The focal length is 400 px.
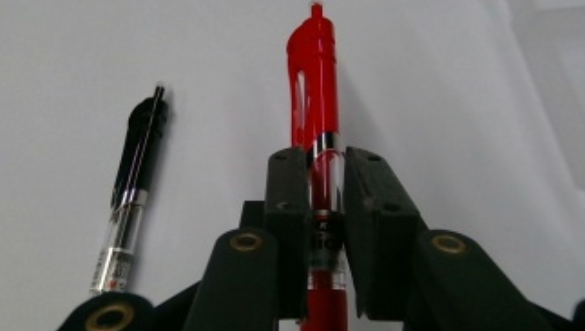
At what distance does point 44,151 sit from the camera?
0.177 meters

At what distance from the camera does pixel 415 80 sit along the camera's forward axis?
180 mm

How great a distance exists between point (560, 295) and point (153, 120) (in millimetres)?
170

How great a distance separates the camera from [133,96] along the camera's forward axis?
18.6 centimetres

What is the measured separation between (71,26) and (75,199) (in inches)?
4.09

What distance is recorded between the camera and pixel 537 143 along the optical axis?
163 mm

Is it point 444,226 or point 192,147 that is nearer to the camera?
point 444,226

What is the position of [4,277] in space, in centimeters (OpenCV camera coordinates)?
(-11.4, 4.4, 15.4)

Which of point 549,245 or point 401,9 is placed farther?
point 401,9

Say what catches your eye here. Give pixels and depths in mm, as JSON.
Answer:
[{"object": "red pen", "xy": [314, 76], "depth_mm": 104}, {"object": "black pen", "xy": [131, 178], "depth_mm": 158}]

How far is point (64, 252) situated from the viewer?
0.513ft

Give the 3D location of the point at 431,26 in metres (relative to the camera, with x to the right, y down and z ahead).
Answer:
(0.069, -0.069, 0.192)

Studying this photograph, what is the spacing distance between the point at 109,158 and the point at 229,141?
0.177ft

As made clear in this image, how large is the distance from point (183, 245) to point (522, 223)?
13.0 centimetres

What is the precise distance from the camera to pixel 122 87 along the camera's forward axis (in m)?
0.189

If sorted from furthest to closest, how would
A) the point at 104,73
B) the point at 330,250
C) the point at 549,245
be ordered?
the point at 104,73
the point at 549,245
the point at 330,250

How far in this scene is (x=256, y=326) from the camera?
0.050 m

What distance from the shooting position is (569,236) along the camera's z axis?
148 mm
